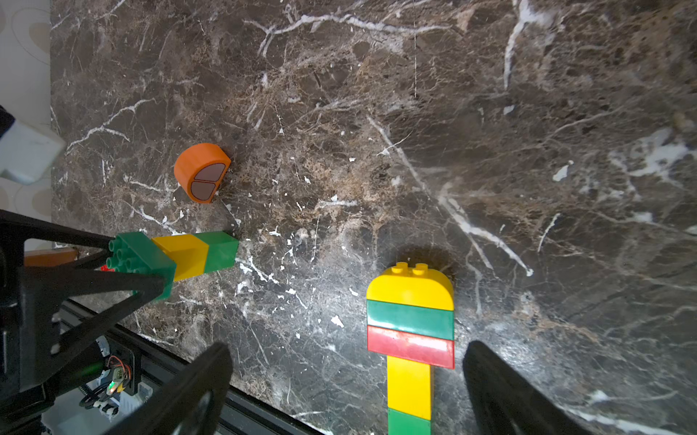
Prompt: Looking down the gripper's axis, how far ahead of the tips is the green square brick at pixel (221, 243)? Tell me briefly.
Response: Roughly 16.7 cm ahead of the tips.

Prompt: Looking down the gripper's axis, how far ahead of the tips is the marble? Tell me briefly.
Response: Roughly 13.0 cm ahead of the tips.

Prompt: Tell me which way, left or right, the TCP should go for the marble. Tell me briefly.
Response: Easy: right.

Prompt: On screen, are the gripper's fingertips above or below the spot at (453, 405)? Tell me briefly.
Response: The gripper's fingertips appear above the spot at (453, 405) in the photo.

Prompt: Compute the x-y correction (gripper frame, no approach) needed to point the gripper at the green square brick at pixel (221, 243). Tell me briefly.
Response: Shift 14.2 cm left and 5.9 cm down.

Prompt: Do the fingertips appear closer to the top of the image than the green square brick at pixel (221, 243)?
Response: No.

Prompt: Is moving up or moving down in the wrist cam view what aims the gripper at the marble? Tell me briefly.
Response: Up in the wrist-cam view.

